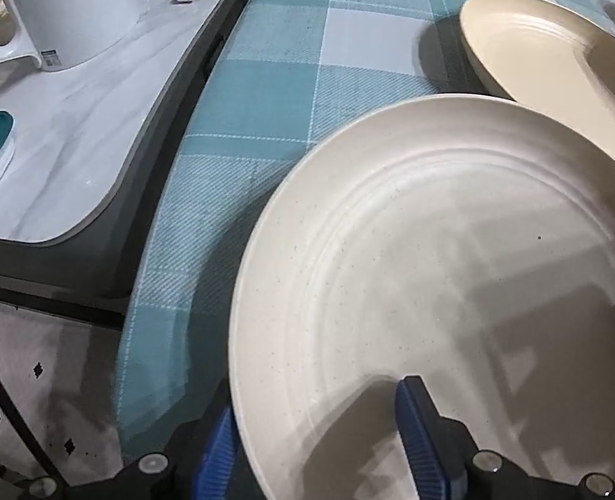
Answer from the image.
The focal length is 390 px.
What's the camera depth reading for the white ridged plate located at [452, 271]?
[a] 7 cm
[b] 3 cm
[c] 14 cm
[c] 14 cm

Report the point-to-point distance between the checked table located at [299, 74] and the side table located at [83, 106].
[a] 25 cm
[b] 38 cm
[a] 25 cm

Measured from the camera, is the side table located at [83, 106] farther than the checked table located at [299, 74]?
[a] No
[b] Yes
[b] Yes

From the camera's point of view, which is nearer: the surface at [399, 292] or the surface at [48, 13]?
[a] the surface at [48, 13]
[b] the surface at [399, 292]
[b] the surface at [399, 292]

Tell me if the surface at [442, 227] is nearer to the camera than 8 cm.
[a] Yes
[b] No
[b] No

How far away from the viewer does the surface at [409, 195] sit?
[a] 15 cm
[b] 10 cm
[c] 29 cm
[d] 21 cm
[a] 15 cm

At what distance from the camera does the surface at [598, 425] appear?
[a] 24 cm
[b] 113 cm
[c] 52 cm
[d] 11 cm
[d] 11 cm

